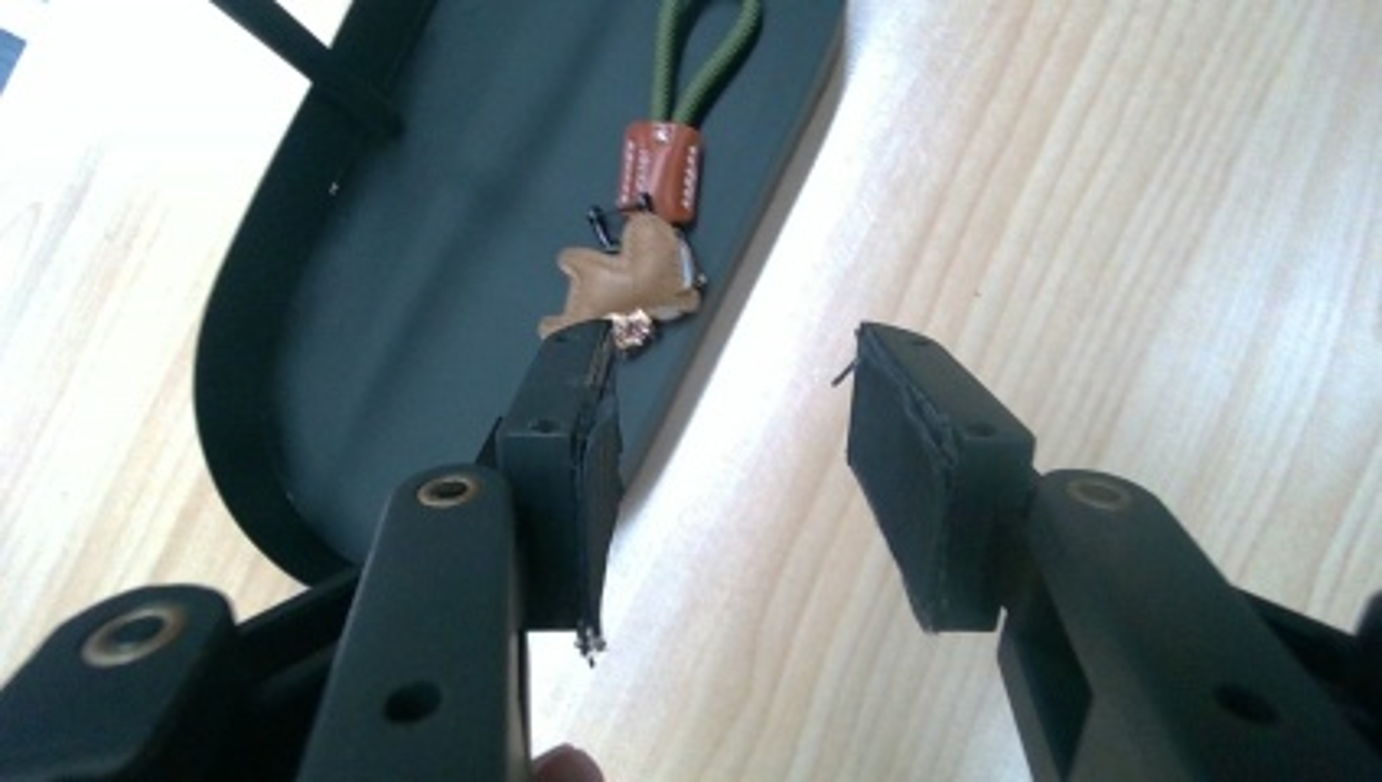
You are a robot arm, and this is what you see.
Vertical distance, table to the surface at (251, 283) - 21mm
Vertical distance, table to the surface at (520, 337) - 0mm
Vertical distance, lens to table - 236mm
